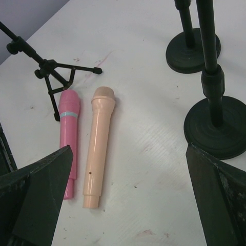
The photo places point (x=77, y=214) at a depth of 0.37 m.
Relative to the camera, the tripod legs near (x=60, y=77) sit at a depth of 0.49 m.
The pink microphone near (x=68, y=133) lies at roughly 0.42 m from the camera.
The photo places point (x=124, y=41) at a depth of 0.52 m.
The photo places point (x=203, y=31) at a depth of 0.16 m.
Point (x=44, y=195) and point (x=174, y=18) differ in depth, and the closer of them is point (x=44, y=195).
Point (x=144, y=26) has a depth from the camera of 0.51 m.
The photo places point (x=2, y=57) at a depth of 0.79 m.
